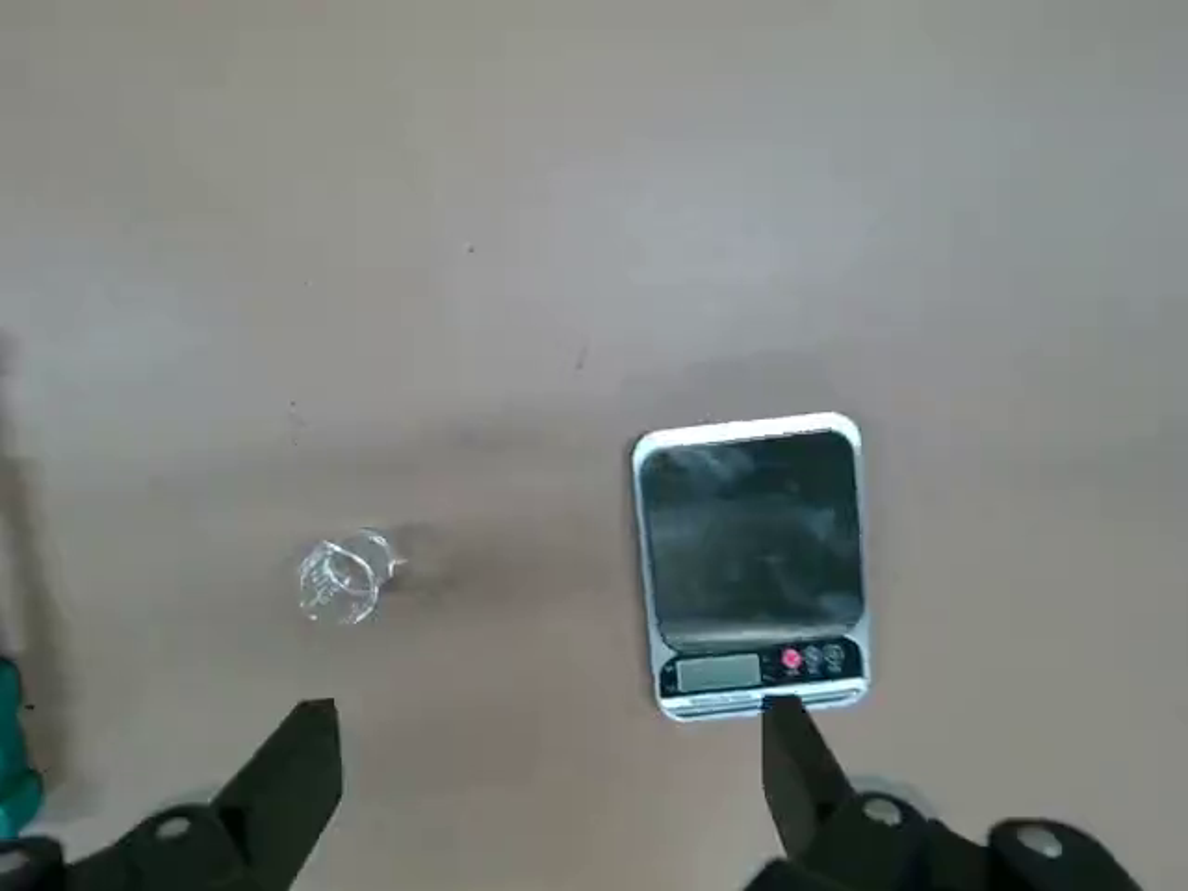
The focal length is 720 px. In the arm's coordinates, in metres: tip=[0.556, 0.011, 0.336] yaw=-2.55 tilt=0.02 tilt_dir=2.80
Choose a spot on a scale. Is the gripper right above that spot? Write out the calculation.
Scale: pixel (748, 505)
Going straight down, the gripper lands at: (579, 466)
Error right in the image ≈ 0.109 m
Error up in the image ≈ -0.024 m
Image right, in the arm's axes = (cos(yaw), sin(yaw)) = (cos(-2.55), sin(-2.55)) = (-0.830, -0.558)
Image up, in the arm's axes = (-sin(yaw), cos(yaw)) = (0.558, -0.830)
Move = error right * image right + error up * image up = 0.109 * (-0.830, -0.558) + (-0.024) * (0.558, -0.830) = (-0.104, -0.041) m
Goal = tip + move = (0.556, 0.011) + (-0.104, -0.041) = (0.452, -0.030) m
Distance to move = sqrt((-0.104)^2 + (-0.041)^2) = 0.112 m
Lined up (within 0.02 m)? 0.112 >= 0.02, so no
